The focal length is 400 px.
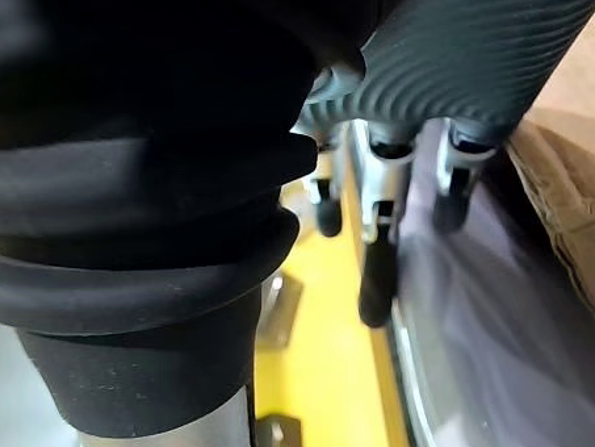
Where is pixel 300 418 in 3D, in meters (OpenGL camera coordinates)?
(0.004, -0.269, -0.523)

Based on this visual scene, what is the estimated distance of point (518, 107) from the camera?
0.096m

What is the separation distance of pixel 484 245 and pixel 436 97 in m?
0.062

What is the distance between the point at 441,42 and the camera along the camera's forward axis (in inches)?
3.03

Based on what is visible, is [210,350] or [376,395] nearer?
[210,350]

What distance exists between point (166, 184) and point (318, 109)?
4.7 cm

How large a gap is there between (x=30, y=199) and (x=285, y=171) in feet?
0.105

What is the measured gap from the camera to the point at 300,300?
0.641m

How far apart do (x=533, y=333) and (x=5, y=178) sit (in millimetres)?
135

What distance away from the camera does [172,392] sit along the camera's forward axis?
0.063 m

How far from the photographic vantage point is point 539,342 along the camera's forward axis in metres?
0.118

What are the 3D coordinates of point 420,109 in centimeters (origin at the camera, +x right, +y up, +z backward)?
(2.9, 2.6, -9.4)

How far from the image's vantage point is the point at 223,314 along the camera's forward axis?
63mm

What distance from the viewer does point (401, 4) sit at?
0.067 metres

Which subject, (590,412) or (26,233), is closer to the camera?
(26,233)

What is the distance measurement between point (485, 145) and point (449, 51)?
4.0cm

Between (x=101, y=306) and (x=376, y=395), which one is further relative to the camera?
(x=376, y=395)

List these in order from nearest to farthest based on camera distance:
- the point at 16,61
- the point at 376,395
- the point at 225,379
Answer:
1. the point at 16,61
2. the point at 225,379
3. the point at 376,395

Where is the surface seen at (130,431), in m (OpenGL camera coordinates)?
(-0.027, -0.035, -0.065)

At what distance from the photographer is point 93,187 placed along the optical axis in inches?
1.94

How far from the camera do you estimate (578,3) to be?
69 mm

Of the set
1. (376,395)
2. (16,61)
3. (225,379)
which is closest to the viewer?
(16,61)
